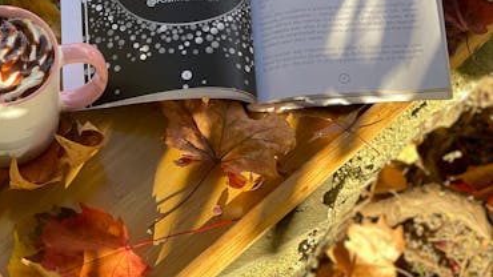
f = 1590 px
Input: Report the depth value at the hot chocolate drink seen at <0, 57>. Use centimeters. Round it. Just the number.
Output: 108
